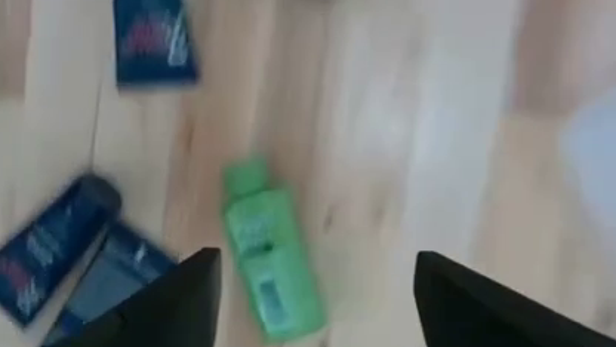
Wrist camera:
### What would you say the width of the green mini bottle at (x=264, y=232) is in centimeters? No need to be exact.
4

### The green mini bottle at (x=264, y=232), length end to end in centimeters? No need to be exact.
10

